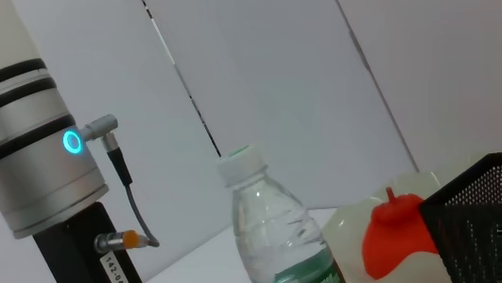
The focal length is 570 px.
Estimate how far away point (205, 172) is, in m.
0.977
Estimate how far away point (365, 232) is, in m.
0.501
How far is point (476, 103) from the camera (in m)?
0.549
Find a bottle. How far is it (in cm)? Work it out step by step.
Pixel: (294, 273)
Endpoints: (250, 278), (325, 240)
Size in pixels = √((325 − 250)² + (278 − 240)²) = 84 px
Real size ≈ 5.8 cm
Distance = focal length × real size ÷ size in pixels = 570 × 5.8 ÷ 84 = 39.4 cm
